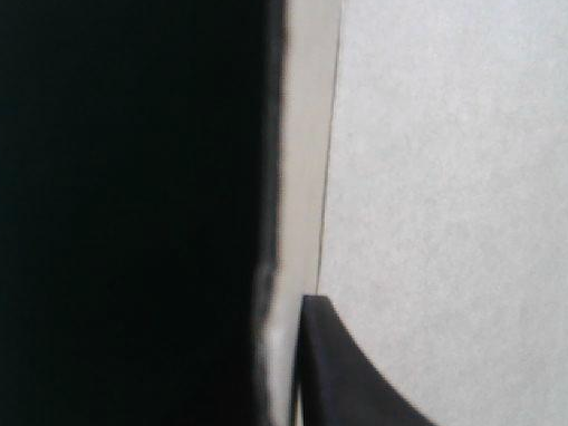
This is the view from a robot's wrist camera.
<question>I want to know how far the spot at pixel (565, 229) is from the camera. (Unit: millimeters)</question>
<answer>238 mm</answer>
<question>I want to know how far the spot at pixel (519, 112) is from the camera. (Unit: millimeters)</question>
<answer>190 mm</answer>
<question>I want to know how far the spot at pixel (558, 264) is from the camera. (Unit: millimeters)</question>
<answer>242 mm</answer>
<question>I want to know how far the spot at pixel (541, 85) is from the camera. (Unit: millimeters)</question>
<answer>194 mm</answer>
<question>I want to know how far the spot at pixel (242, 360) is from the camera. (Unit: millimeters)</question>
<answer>90 mm</answer>
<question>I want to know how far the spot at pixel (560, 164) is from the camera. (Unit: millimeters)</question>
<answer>219 mm</answer>
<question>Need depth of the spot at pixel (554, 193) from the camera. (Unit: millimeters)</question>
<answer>222 mm</answer>
